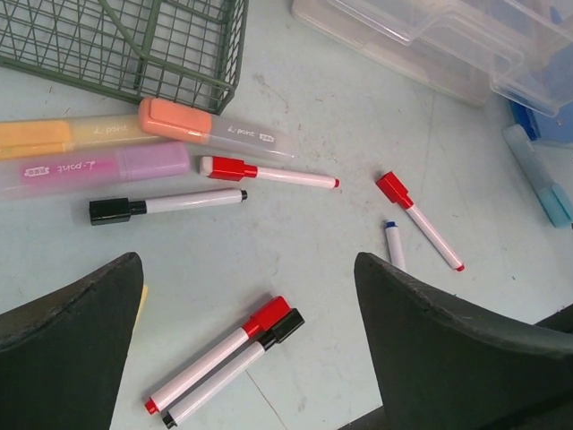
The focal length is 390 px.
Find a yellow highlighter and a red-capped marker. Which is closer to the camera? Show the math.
Yellow highlighter: pixel (17, 139), depth ≈ 22.0 cm
Red-capped marker: pixel (394, 190), depth ≈ 32.1 cm
Comparison: 22.0 < 32.1
Closer: yellow highlighter
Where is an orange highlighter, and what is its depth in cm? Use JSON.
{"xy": [170, 120], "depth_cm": 24.3}
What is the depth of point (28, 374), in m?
0.075
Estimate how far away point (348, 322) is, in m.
0.282
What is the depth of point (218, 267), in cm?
25.9
